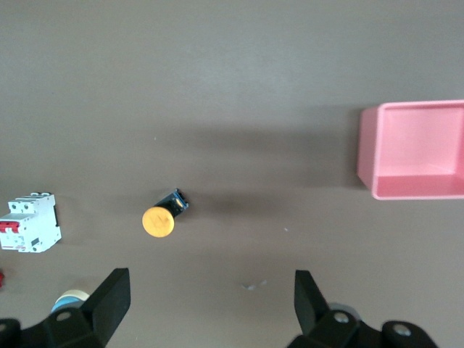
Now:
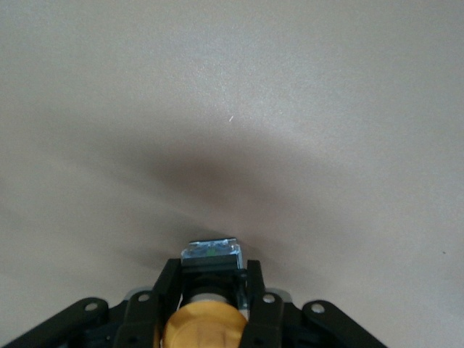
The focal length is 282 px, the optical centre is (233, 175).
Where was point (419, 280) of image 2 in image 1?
[271, 176]
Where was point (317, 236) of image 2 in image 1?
[214, 173]
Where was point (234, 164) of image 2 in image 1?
[164, 156]
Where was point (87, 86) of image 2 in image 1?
[94, 148]
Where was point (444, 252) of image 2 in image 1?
[276, 159]
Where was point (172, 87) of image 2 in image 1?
[126, 135]
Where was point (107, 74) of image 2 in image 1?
[99, 140]
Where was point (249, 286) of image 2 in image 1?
on the gripper
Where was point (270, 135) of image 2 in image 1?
[173, 138]
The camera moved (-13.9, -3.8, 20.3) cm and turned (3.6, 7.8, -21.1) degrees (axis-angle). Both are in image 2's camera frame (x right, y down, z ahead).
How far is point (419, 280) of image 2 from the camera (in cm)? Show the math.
Same point in image 1: (271, 176)
Lens distortion: small
Corrected for the turn = (271, 176) rotated by (-3.6, -7.8, 21.1) degrees = (227, 200)
Parallax in x = 227 - 419 = -192 px
Pixels from centre = 227 - 233 = -6 px
Depth = (focal length * move right - pixels from centre * move ahead) / parallax = (282 * (-13.9) - (-6) * 20.3) / (-192) = (-3919.8 - (-121.8)) / (-192) = -3798 / (-192) = 19.8 cm
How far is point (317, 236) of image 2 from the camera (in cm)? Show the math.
Same point in image 1: (214, 173)
Lens distortion: small
Corrected for the turn = (214, 173) rotated by (-3.6, -7.8, 21.1) degrees = (174, 177)
Parallax in x = 174 - 317 = -143 px
Pixels from centre = 174 - 233 = -59 px
Depth = (focal length * move right - pixels from centre * move ahead) / parallax = (282 * (-13.9) - (-59) * 20.3) / (-143) = (-3919.8 - (-1197.7)) / (-143) = -2722.1 / (-143) = 19.0 cm
